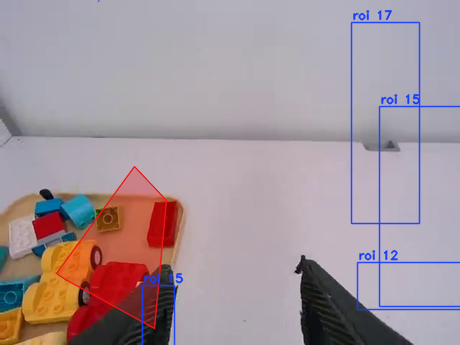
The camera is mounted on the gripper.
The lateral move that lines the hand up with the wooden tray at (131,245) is 14cm to the left.
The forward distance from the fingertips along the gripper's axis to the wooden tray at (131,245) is 23cm.
